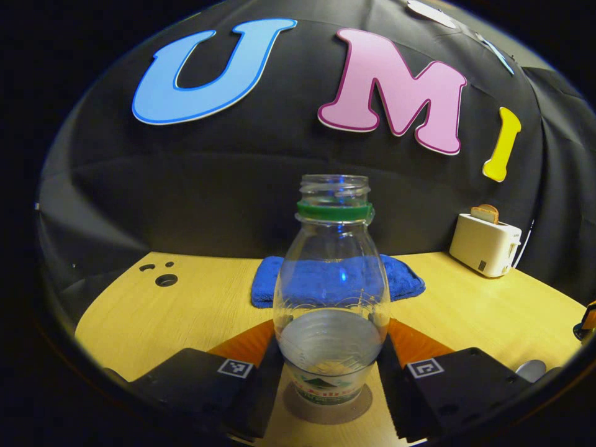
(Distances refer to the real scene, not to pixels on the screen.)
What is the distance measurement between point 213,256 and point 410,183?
1.595 feet

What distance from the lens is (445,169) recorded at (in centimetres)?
36.6

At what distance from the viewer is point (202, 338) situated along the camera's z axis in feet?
0.690

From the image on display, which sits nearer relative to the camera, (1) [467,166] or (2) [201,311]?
(2) [201,311]

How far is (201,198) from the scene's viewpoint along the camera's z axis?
0.358m

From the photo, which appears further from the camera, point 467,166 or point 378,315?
point 467,166

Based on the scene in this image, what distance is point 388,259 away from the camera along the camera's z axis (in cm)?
41.6

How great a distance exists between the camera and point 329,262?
0.080 meters

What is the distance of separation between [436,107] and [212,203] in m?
0.528

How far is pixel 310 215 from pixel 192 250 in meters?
0.431

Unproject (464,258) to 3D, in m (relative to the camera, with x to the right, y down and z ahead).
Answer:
(0.489, 0.120, 0.428)

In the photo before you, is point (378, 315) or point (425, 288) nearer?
point (378, 315)

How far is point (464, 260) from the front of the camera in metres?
0.429

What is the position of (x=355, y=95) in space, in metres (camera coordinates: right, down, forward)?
(0.091, -0.267, 0.279)

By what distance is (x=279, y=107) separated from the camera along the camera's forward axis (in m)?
0.288

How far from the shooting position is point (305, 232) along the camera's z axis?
0.088 m

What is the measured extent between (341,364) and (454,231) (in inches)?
24.22
